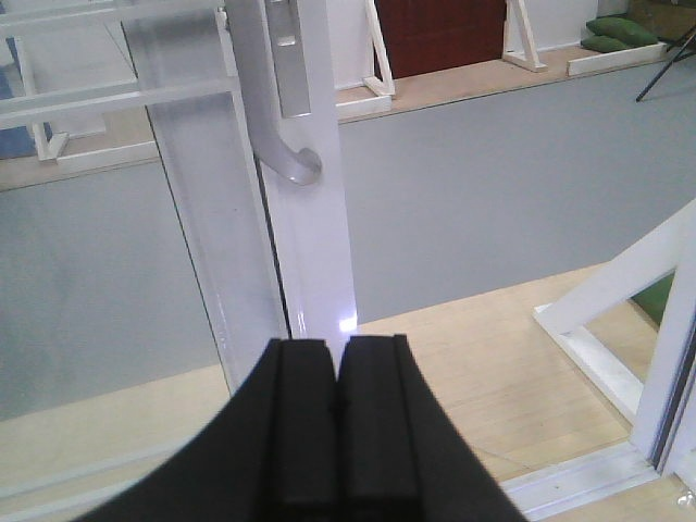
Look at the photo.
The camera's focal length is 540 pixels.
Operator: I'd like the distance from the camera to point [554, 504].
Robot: Around 0.987 meters.
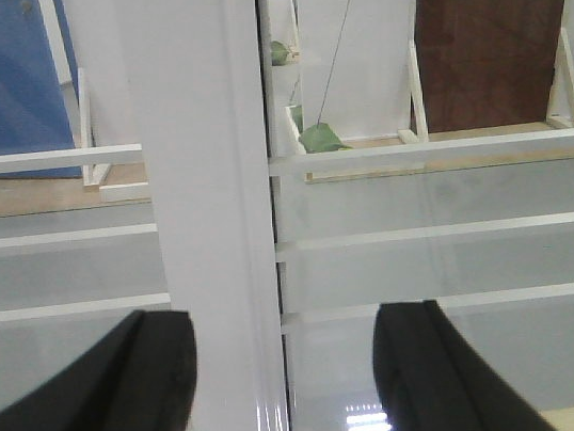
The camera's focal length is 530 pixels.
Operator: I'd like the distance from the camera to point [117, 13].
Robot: Around 0.312 meters.
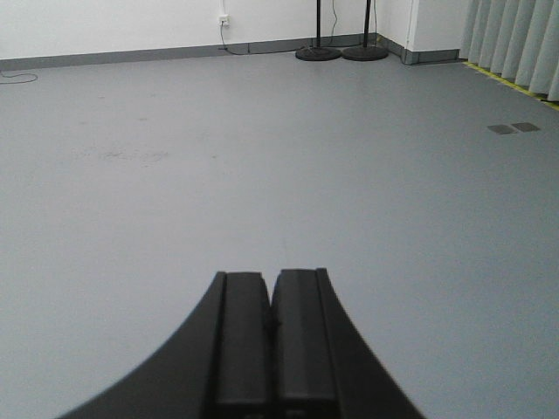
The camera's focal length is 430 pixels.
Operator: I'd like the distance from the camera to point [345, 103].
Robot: Around 2.736 meters.
